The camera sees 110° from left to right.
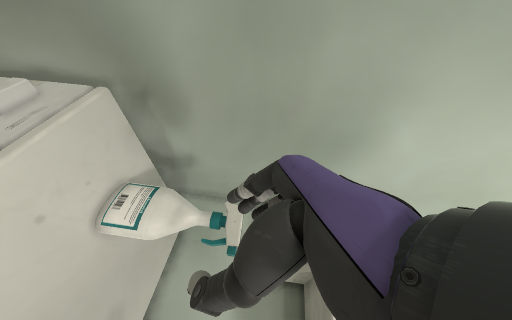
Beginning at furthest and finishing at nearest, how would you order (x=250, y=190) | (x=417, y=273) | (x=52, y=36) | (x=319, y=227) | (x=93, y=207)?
(x=52, y=36)
(x=93, y=207)
(x=250, y=190)
(x=319, y=227)
(x=417, y=273)

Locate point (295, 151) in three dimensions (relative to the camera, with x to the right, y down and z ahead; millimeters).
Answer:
(123, -27, 569)

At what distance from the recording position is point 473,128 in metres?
0.44

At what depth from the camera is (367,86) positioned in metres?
0.40

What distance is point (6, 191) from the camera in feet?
0.71

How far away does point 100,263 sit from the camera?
361 mm

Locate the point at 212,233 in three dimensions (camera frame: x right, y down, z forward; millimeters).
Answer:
(-175, 296, 733)

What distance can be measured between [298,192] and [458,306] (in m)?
0.06

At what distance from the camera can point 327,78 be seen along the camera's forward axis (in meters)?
0.40

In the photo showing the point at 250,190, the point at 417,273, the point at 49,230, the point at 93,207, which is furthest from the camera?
the point at 93,207

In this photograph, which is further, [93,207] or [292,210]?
[93,207]

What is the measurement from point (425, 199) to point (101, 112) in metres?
0.98

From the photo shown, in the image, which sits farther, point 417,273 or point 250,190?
point 250,190

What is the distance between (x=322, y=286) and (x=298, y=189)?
0.04m

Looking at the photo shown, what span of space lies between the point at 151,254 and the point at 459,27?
0.85 m

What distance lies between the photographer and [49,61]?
17.85 inches

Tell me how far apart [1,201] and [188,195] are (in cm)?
64.2

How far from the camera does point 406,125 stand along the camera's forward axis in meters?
0.45

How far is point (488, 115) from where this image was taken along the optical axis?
16.14 inches

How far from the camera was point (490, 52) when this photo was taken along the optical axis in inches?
12.89

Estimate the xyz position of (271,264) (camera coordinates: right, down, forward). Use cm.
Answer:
(0.7, 4.5, 7.8)

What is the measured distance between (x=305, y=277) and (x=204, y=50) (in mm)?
664

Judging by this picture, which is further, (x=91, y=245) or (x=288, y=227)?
(x=91, y=245)
